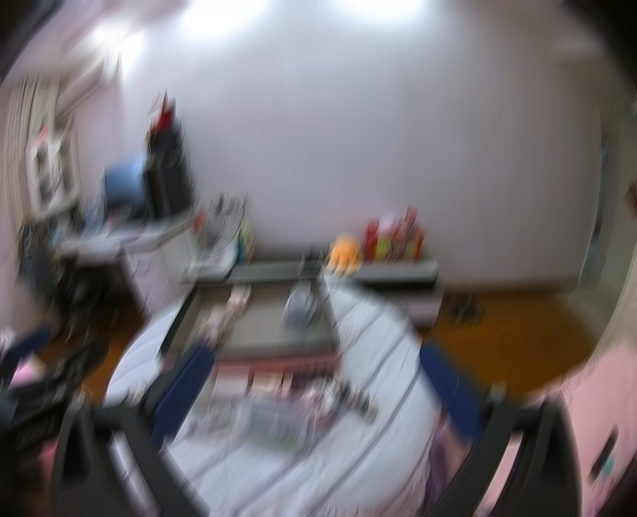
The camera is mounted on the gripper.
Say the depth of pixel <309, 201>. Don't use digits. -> one hundred forty-nine centimetres
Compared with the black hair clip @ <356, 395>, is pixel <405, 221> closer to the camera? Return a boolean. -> false
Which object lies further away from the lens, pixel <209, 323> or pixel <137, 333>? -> pixel <137, 333>
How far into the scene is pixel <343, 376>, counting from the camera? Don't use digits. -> thirty-four centimetres
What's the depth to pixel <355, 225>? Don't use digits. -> one hundred fifty-four centimetres
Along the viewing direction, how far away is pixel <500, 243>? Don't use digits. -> one hundred fifty-three centimetres
